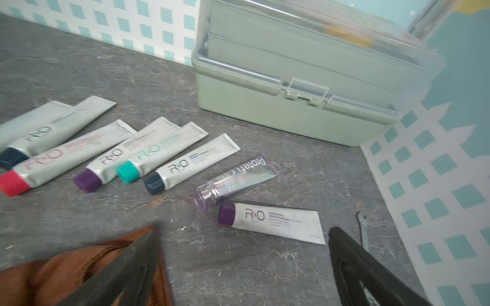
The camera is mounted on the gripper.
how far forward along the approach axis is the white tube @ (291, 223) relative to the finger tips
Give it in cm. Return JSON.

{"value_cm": 12.6}

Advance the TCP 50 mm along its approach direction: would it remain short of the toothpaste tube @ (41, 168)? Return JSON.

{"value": true}

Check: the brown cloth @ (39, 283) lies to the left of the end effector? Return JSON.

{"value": true}

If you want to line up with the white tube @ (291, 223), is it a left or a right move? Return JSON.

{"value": "right"}

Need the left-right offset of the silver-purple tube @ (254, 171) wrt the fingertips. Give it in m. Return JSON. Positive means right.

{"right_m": 0.021}

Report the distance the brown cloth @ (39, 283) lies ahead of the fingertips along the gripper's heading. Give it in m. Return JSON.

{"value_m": 0.036}

